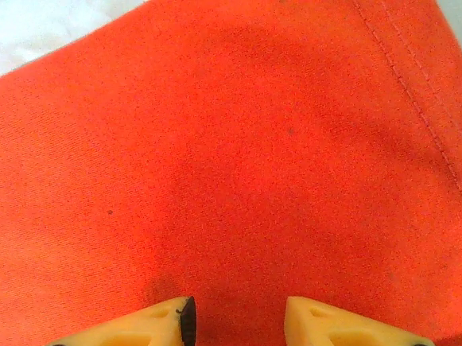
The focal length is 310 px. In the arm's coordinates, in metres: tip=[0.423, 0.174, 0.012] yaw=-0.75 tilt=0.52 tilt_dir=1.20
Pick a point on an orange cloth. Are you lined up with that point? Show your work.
Orange cloth: pixel (241, 155)
Where the gripper would land: (244, 306)
Offset right in the image: about 0.000 m
Offset up in the image: about 0.047 m
Image right, in the arm's axes = (cos(yaw), sin(yaw)) = (cos(-0.75), sin(-0.75)) = (0.732, -0.682)
Image up, in the arm's axes = (-sin(yaw), cos(yaw)) = (0.682, 0.732)
Move = offset right * image right + offset up * image up = 0.000 * (0.732, -0.682) + 0.047 * (0.682, 0.732) = (0.032, 0.034) m
Target = tip + move = (0.423, 0.174) + (0.032, 0.034) = (0.455, 0.208) m
Distance to move = sqrt(0.032^2 + 0.034^2) = 0.047 m
Lined up (within 0.02 m)? 0.047 >= 0.02, so no
